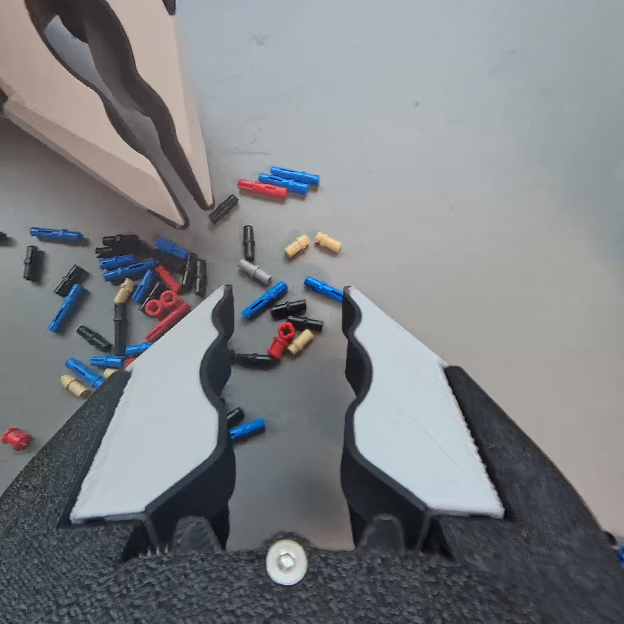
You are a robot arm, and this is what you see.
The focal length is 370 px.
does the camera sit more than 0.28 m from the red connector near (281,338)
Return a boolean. false
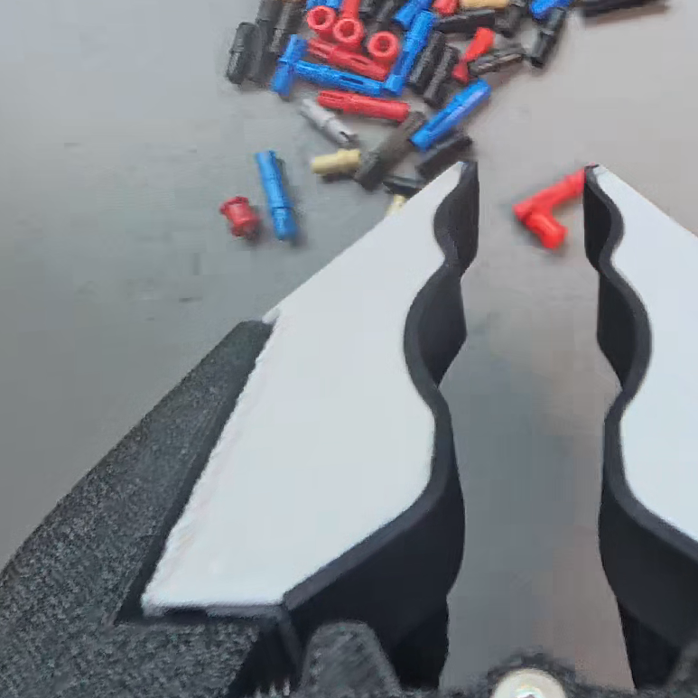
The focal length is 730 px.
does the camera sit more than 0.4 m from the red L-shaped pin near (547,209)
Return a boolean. false
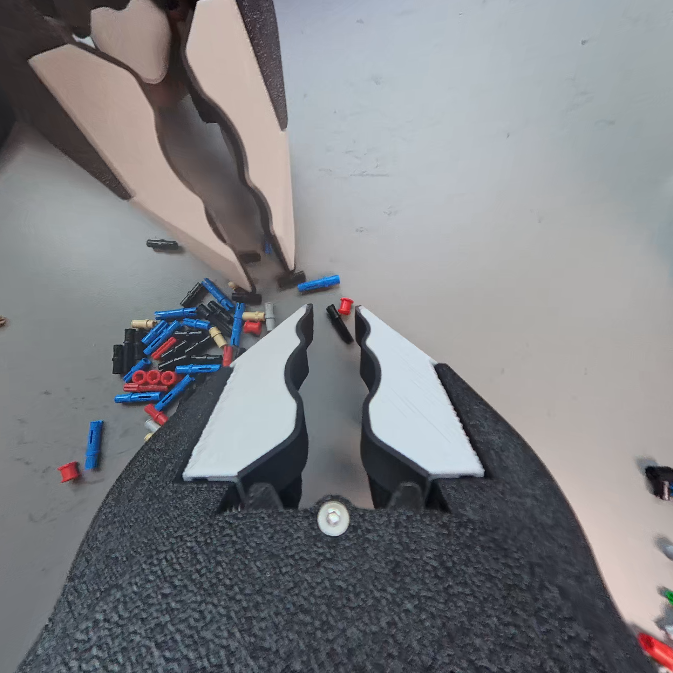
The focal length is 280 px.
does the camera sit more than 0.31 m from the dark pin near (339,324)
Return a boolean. false
